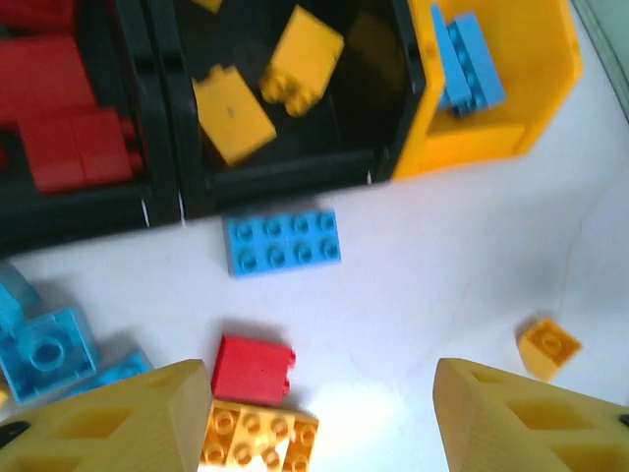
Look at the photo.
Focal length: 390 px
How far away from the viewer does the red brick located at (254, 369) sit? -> 21.0 centimetres.
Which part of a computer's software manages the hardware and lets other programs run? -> The operating system
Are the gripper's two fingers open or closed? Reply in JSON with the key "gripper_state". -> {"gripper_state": "open"}
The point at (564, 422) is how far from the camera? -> 6.7 centimetres.
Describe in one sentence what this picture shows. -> Red, blue and yellow-orange toy bricks lie on a white surface and in black and yellow bins, with two yellowish gripper fingers at the bottom of the view.
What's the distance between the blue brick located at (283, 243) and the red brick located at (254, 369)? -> 7.0 centimetres.
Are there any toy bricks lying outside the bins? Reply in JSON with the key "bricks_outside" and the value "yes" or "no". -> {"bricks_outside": "yes"}
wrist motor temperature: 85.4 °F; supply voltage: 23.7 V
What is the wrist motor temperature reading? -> 85.4 °F
